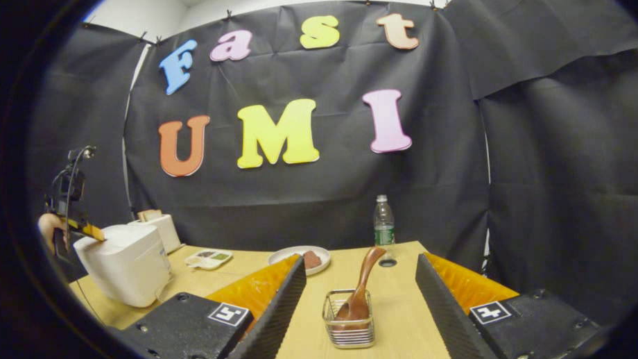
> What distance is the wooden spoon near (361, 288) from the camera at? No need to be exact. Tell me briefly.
I'd say 12 inches.
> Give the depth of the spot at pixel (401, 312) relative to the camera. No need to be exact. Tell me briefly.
The depth is 13 inches.
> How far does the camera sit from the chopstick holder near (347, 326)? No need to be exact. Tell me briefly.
That's 9 inches.
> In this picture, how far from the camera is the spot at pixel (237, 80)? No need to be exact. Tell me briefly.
The spot at pixel (237, 80) sits about 36 inches away.
